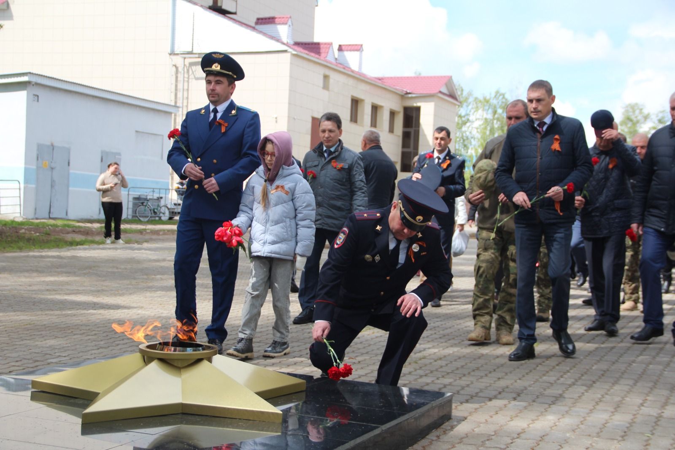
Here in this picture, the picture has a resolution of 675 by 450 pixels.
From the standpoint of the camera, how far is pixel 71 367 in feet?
16.6

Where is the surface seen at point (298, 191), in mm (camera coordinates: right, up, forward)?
(-341, 296, 6812)

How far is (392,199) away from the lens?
10.8m

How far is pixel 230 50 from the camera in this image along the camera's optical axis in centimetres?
3678

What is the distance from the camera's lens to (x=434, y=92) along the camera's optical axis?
153ft

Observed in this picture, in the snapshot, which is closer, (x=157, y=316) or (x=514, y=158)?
(x=514, y=158)

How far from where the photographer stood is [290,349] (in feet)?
23.1

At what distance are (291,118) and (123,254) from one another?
66.6 feet

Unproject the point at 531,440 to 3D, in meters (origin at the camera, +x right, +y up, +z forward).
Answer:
(1.13, -1.25, 4.48)

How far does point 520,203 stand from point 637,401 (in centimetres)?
198

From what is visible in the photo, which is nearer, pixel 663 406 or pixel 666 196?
pixel 663 406

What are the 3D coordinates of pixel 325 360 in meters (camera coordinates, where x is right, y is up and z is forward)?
(-0.08, -0.88, 5.04)

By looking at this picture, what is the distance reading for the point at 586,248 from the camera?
8.97 meters

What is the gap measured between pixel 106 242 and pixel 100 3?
2404 centimetres

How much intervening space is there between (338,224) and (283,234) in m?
2.03

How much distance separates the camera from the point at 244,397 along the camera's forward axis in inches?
162

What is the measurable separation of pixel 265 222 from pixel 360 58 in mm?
39083

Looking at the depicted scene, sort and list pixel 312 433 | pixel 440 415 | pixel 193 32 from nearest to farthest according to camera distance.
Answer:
1. pixel 312 433
2. pixel 440 415
3. pixel 193 32

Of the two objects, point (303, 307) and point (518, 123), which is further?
point (303, 307)

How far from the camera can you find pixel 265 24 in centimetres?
4100

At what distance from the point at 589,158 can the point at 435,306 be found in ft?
14.0

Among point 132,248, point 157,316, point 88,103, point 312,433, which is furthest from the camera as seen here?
point 88,103

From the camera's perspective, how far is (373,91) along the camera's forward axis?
43719 mm
